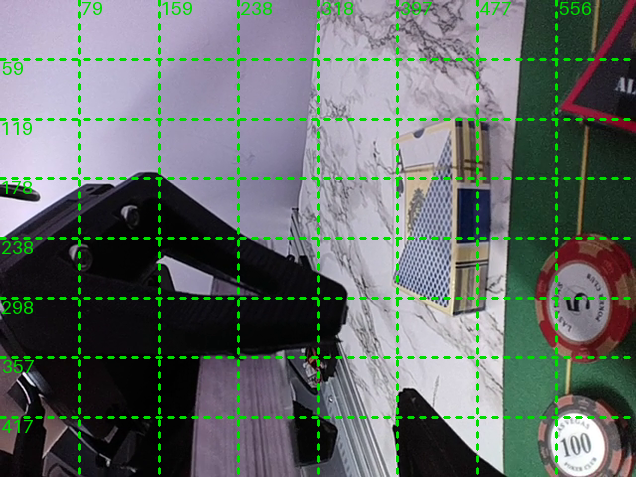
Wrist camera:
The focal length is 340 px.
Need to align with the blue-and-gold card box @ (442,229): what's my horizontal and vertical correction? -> The alignment correction needed for the blue-and-gold card box @ (442,229) in the end effector's frame is 2.4 inches to the right and 0.9 inches up.
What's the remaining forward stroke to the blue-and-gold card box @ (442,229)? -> Projected onto the approach axis, the distance from the fingertips to the blue-and-gold card box @ (442,229) comes to 3.0 inches.
